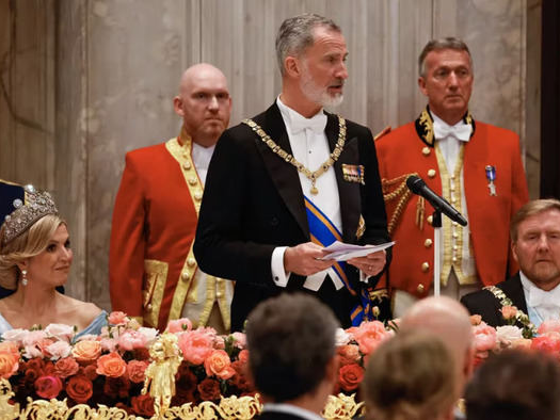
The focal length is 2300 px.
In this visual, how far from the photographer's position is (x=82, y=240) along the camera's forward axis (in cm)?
1059

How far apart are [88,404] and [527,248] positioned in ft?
8.38

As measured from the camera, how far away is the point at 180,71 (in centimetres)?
1062

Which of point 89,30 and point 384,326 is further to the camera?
point 89,30

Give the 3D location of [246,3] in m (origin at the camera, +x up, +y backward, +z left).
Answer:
(0.95, -10.62, 0.15)

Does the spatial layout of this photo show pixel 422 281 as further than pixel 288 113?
Yes

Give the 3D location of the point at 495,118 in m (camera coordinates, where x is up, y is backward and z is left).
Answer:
(0.42, -10.71, -1.00)

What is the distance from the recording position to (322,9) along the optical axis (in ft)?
34.8

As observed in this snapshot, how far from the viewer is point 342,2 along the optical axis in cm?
1065

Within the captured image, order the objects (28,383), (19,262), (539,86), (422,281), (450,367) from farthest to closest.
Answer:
1. (539,86)
2. (422,281)
3. (19,262)
4. (28,383)
5. (450,367)

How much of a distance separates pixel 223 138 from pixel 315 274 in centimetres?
53

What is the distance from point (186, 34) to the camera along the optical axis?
418 inches

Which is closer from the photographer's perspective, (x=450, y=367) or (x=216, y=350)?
(x=450, y=367)

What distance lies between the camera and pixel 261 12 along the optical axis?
34.8 ft

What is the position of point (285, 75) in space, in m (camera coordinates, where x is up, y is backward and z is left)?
(0.42, -7.20, -0.02)

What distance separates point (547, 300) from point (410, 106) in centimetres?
273

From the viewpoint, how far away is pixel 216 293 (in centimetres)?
955

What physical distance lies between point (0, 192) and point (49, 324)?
7.67 feet

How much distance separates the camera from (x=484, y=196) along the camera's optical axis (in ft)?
31.2

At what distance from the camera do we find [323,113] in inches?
284

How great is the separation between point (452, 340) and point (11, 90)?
7355 mm

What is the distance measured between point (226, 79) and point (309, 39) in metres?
3.52

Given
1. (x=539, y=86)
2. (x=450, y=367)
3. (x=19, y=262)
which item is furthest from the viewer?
(x=539, y=86)
